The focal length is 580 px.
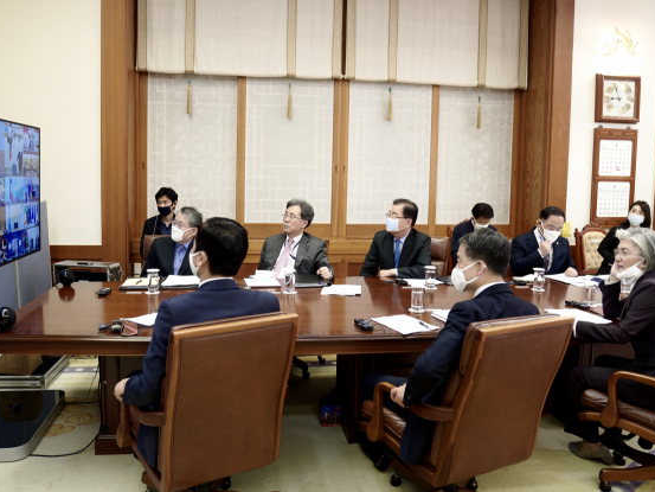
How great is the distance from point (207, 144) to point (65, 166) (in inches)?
52.6

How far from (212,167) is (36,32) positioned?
1.92 m

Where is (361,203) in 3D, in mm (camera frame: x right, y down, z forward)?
(357, -443, 6058)

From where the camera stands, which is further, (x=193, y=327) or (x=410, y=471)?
(x=410, y=471)

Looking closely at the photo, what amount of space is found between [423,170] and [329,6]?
1.89 meters

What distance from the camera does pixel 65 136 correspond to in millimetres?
5144

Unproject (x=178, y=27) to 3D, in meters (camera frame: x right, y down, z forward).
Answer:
(-1.42, -2.08, 5.52)

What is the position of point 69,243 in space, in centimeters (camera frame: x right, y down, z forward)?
(-234, -2, 524)

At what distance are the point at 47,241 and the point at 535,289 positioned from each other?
4013mm

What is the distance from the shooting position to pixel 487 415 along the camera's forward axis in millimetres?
2171

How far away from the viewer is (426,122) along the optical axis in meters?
6.13

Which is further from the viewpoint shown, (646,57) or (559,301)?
(646,57)

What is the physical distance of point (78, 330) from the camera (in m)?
2.57

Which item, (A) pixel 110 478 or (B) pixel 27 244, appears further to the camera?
(B) pixel 27 244

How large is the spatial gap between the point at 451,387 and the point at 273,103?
4289mm

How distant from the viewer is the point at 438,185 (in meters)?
6.23

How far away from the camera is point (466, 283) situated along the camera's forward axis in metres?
2.45

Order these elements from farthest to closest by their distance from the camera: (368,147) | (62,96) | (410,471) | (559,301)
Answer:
(368,147) → (62,96) → (559,301) → (410,471)

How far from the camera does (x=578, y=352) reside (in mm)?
3436

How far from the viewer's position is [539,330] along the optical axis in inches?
82.7

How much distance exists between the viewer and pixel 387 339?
8.59 feet

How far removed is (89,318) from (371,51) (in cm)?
414

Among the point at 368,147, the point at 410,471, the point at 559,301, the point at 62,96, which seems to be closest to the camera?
the point at 410,471
